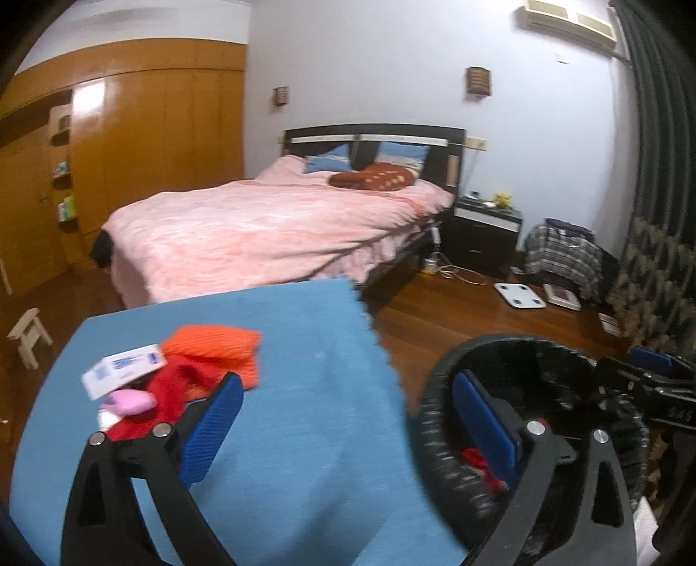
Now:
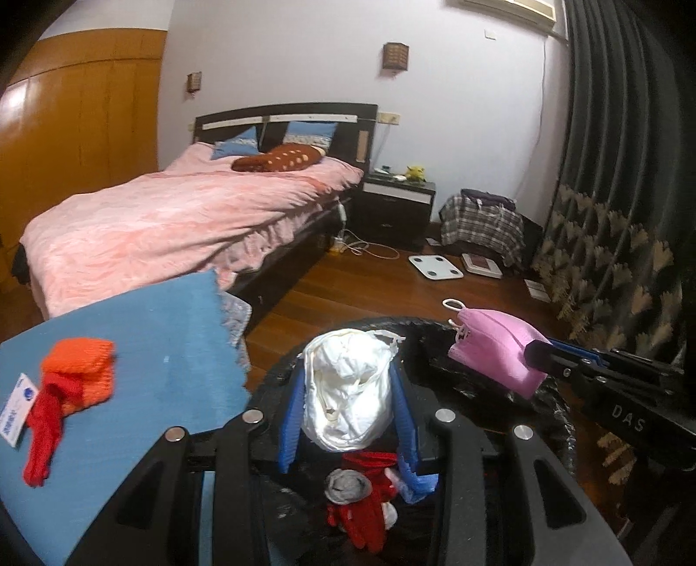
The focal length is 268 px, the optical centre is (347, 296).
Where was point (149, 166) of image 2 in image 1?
[237, 174]
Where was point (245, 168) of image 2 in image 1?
[343, 184]
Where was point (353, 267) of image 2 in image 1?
[443, 289]
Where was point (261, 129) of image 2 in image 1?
[353, 147]
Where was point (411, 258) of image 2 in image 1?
[497, 285]
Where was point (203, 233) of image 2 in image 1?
[318, 242]
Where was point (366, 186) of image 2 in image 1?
[457, 211]
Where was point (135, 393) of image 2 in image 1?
[286, 384]
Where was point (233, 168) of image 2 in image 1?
[330, 183]
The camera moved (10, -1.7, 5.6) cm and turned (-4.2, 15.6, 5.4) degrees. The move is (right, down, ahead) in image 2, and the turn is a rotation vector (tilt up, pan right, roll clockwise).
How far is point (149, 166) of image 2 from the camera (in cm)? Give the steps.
Same point in image 1: (237, 174)
Lens distortion: too large to triangulate
Estimated depth ≈ 238.0 cm
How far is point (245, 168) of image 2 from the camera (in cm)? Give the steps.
Same point in image 1: (343, 184)
Lens distortion: too large to triangulate
Estimated depth ≈ 139.8 cm
